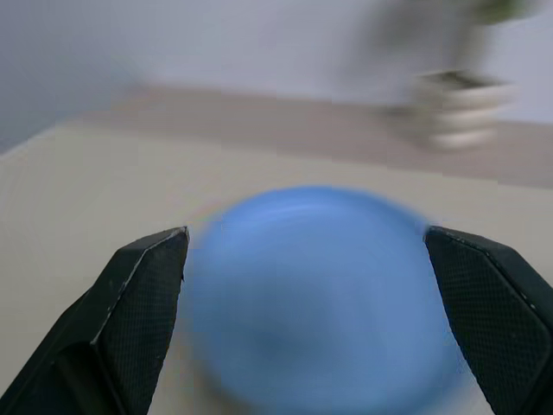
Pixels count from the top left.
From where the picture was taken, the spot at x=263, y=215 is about 28 centimeters away.
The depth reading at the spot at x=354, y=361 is 19 centimeters.
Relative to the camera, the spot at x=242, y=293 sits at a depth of 22 centimeters.
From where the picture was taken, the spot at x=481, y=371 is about 7 centimeters away.
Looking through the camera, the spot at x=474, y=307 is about 8 centimeters away.
